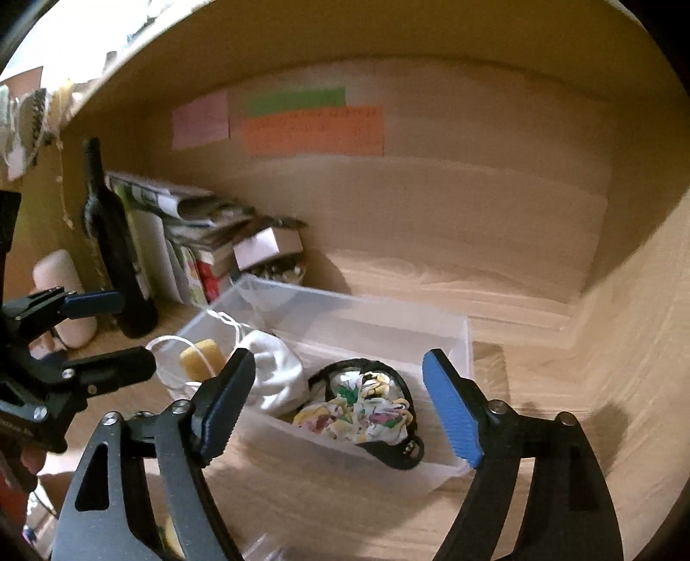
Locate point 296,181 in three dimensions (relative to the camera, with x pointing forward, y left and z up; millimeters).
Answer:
(348, 59, 147)

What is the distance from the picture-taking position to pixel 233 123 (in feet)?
1.076

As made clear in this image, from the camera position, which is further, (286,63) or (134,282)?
(134,282)

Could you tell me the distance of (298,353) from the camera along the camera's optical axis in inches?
11.92

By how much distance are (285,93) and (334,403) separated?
14.48 inches

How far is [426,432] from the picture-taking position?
0.690 ft

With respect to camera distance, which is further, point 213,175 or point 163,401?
point 213,175

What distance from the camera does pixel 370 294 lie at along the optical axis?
15.53 inches

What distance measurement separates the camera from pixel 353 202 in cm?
33.7

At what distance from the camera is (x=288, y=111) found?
0.981ft

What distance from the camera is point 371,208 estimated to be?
334 mm

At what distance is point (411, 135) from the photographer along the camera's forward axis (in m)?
0.269

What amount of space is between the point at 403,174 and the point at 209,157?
12.38 inches

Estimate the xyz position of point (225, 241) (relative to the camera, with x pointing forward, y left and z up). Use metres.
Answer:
(0.336, 0.154, 0.061)

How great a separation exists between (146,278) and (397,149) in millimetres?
410

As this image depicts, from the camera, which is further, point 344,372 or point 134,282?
point 134,282

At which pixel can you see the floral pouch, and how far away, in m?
(362, 408), 0.157 m

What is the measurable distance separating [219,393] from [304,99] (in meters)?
0.348
